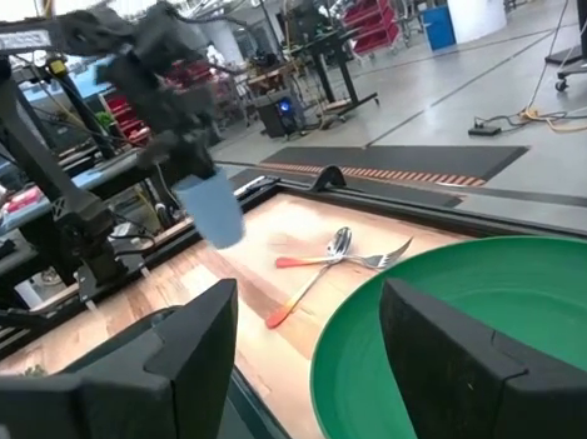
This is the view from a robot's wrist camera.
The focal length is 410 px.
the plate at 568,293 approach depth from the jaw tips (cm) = 18.0
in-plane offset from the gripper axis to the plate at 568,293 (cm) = right 21.7, then down 10.1
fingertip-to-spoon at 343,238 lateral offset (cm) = right 8.1
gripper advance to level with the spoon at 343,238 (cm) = 39.5
